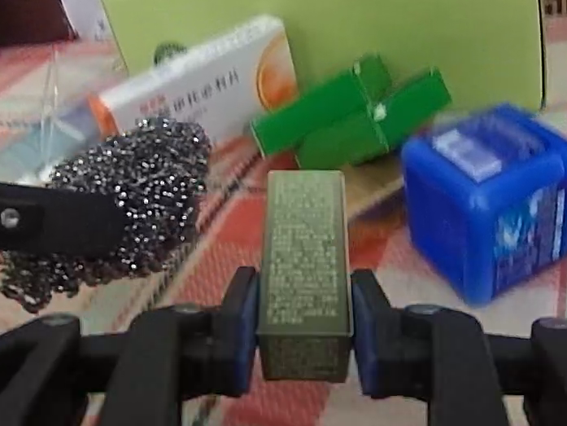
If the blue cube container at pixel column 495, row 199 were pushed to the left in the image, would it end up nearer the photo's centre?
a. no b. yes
b

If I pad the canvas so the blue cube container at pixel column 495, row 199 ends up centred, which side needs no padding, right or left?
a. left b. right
a

